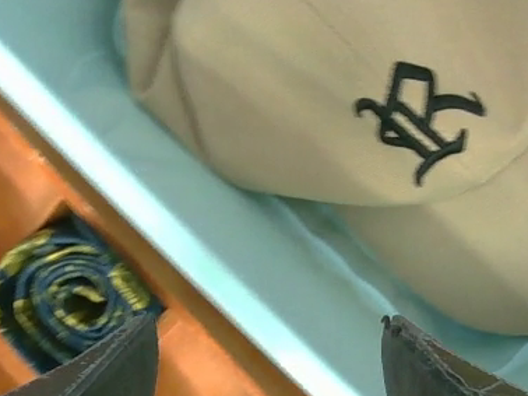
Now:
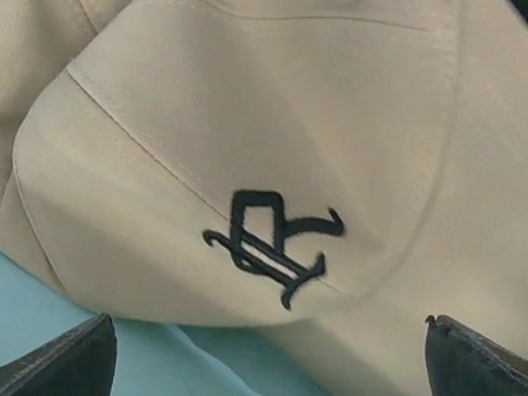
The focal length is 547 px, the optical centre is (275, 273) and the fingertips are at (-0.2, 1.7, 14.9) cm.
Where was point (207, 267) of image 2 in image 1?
[352, 138]
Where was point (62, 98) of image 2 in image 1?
out of view
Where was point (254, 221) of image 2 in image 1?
[408, 93]
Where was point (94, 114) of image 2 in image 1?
out of view
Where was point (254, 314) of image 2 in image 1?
[382, 189]
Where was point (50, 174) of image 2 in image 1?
[213, 40]
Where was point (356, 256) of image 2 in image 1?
[494, 137]
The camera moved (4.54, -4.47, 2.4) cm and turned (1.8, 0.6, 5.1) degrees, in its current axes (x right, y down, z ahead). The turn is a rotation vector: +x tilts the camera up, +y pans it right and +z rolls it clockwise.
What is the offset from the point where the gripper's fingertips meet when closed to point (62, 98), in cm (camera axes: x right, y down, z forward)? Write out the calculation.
Same point in image 1: out of view, so can't triangulate
Depth by eye ≈ 19.2 cm
Right of the camera = (x − centre x) × depth ÷ focal length = (62 − 275) × 19.2 ÷ 547 = -7.5 cm
Down from the camera = (y − centre y) × depth ÷ focal length = (98 − 273) × 19.2 ÷ 547 = -6.1 cm
Offset = (right, down, depth) − fingertips = (-7.5, -6.1, 19.2) − (-0.2, 1.7, 14.9) = (-7.3, -7.8, 4.3) cm
Would closing now pinch that exact spot? no
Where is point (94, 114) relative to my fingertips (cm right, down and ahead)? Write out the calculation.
Same point in image 1: out of view, so can't triangulate
Depth by eye ≈ 18.7 cm
Right of the camera = (x − centre x) × depth ÷ focal length = (94 − 275) × 18.7 ÷ 547 = -6.2 cm
Down from the camera = (y − centre y) × depth ÷ focal length = (114 − 273) × 18.7 ÷ 547 = -5.4 cm
Offset = (right, down, depth) − fingertips = (-6.2, -5.4, 18.7) − (-0.2, 1.7, 14.9) = (-6.0, -7.1, 3.8) cm
Would closing now pinch that exact spot? no
